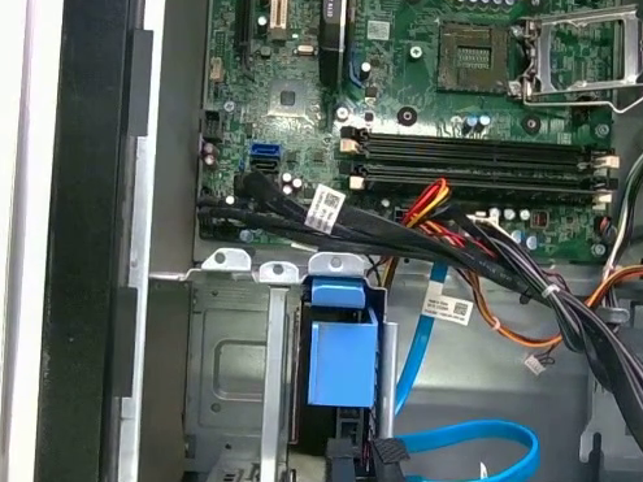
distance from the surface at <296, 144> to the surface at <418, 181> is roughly 7.5 centimeters
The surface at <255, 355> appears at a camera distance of 31.3 centimeters.
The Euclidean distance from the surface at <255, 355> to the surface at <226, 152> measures 12.3 centimeters.
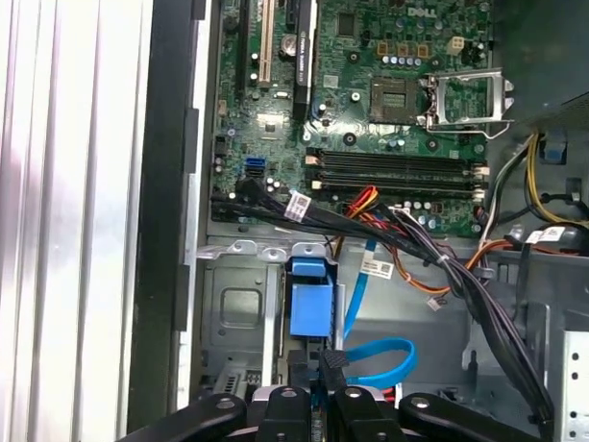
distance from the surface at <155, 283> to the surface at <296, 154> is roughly 19.7 centimeters
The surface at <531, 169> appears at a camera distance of 32.5 centimeters.
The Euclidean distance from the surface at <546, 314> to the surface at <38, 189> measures 42.8 centimeters.
